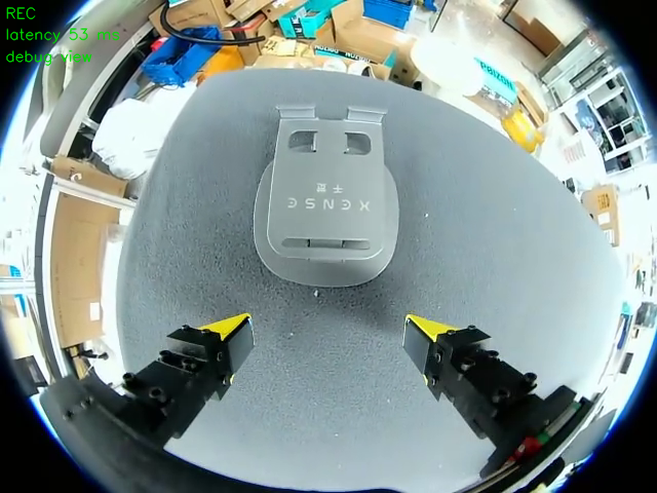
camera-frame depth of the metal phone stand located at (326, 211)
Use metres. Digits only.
0.104
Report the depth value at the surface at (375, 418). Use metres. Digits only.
0.112
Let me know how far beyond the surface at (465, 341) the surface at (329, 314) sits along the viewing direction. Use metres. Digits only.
0.056
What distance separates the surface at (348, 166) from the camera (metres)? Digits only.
0.106
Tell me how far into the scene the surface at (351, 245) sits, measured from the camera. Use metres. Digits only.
0.105
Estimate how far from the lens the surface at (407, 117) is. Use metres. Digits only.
0.129
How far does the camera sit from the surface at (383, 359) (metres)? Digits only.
0.116
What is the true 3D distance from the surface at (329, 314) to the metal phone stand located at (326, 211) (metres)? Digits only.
0.058
